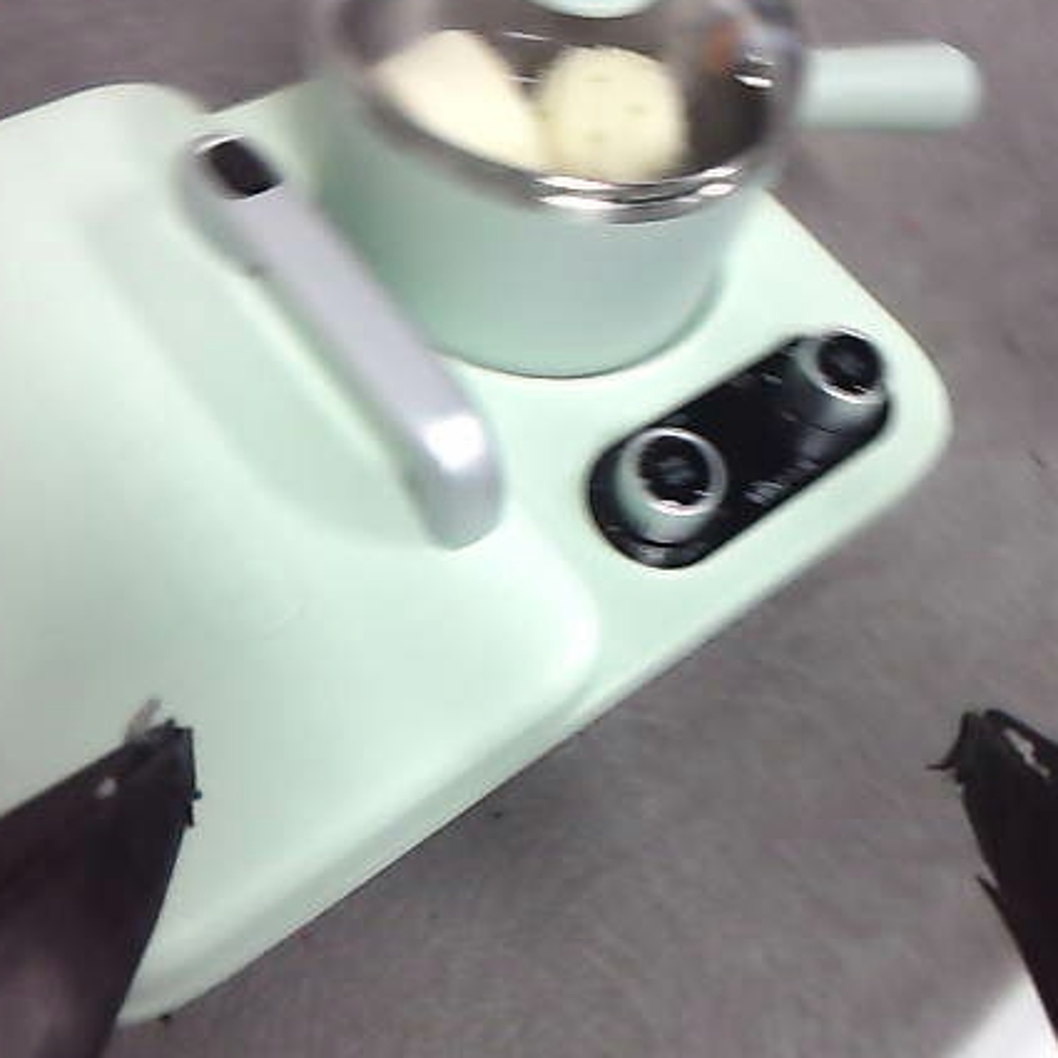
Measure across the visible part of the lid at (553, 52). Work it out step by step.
Physical size ≈ 14.4 cm
Opposite edges: (327, 52), (800, 52)
Size in pixels = 800 - 327 = 473 px
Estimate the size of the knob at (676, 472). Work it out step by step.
Physical size ≈ 3.8 cm
Opposite edges: (626, 524), (708, 441)
Size in pixels = √((708 - 626)² + (524 - 441)²) = 117 px
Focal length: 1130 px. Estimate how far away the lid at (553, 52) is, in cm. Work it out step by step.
Depth = focal length · physical size / size in pixels = 1130 · 14.4 / 473 = 34.4 cm
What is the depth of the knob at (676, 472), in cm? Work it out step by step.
Depth = focal length · physical size / size in pixels = 1130 · 3.8 / 117 = 36.7 cm
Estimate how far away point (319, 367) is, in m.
0.33
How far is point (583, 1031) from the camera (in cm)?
34.6
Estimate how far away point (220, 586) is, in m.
0.30
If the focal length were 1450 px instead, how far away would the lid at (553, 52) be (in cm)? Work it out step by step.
Depth = focal length · physical size / size in pixels = 1450 · 14.4 / 473 = 44.1 cm
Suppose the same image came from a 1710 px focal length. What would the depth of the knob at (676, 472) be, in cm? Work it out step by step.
Depth = focal length · physical size / size in pixels = 1710 · 3.8 / 117 = 55.5 cm
